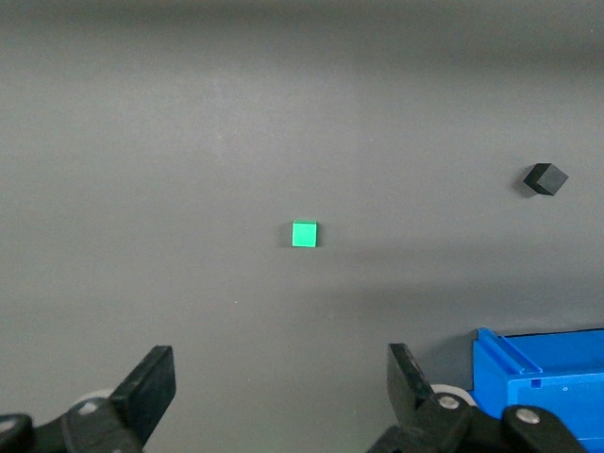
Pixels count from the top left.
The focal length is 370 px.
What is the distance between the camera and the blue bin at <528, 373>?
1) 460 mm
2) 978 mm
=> 1
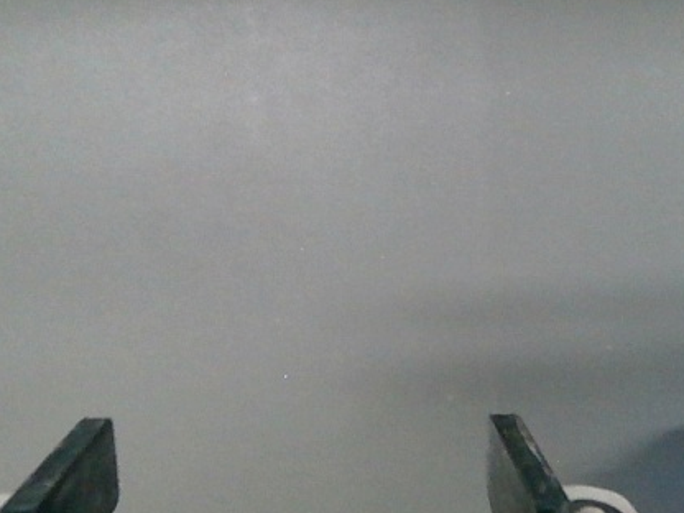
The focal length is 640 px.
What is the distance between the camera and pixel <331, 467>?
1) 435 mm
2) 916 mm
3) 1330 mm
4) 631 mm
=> 4
